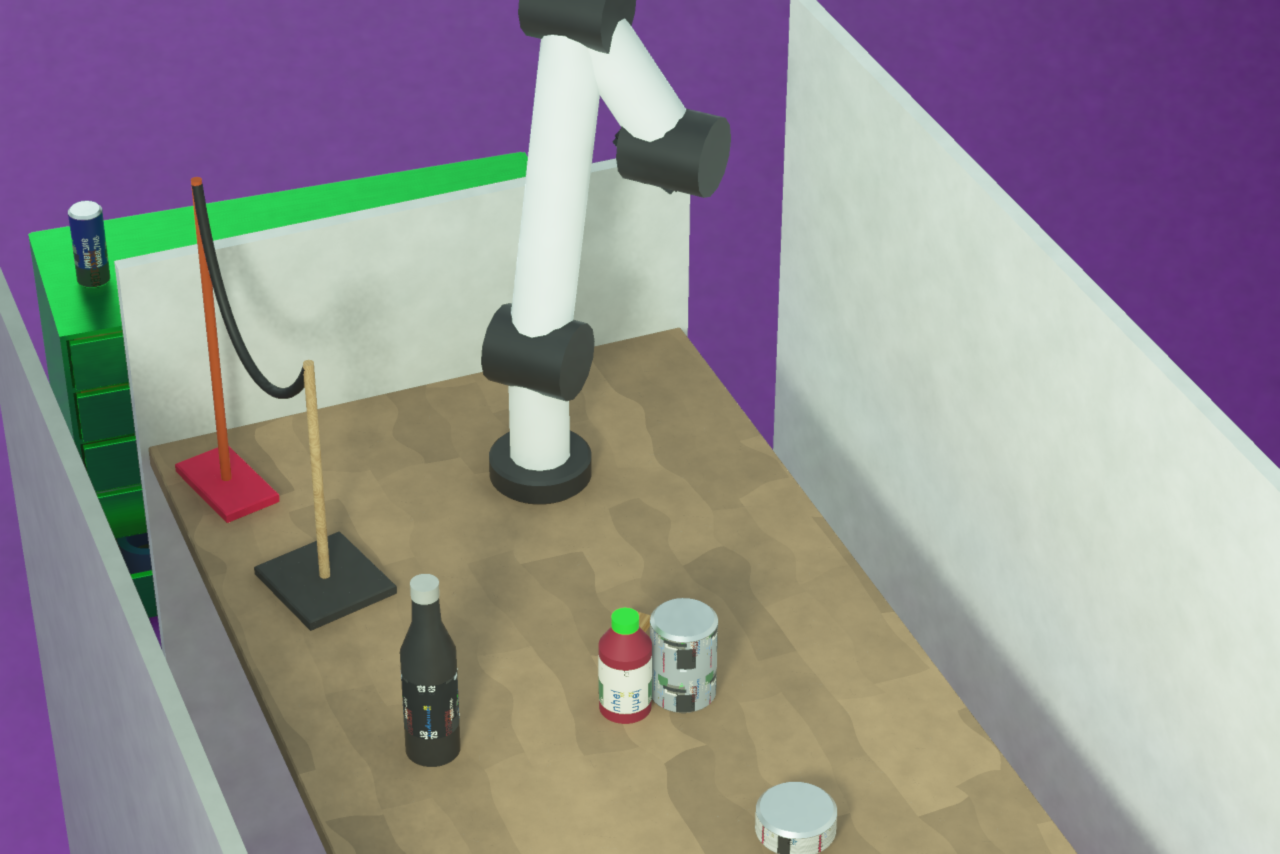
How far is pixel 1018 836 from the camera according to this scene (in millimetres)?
3000

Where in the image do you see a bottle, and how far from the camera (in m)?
(625, 669), 3.095 m

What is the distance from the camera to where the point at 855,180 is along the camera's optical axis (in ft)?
11.537

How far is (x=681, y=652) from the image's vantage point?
10.167 feet

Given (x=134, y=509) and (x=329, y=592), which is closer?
(x=329, y=592)

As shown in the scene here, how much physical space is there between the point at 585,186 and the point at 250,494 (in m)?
0.562

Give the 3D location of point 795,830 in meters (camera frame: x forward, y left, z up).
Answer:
(2.956, -0.161, -0.417)

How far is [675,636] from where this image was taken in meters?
3.092

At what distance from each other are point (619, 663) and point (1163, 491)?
610 mm

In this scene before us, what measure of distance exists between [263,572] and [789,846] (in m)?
0.748

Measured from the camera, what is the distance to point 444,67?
616.4 centimetres

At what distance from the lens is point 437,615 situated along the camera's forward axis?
9.801 ft

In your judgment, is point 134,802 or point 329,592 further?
point 329,592

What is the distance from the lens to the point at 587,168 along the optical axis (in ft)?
10.837

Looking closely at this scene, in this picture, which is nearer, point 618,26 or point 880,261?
point 618,26

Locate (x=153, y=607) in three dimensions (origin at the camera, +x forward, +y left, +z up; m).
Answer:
(4.627, 0.788, -0.292)

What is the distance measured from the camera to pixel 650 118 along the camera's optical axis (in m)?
3.270

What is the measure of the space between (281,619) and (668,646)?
48.0 centimetres
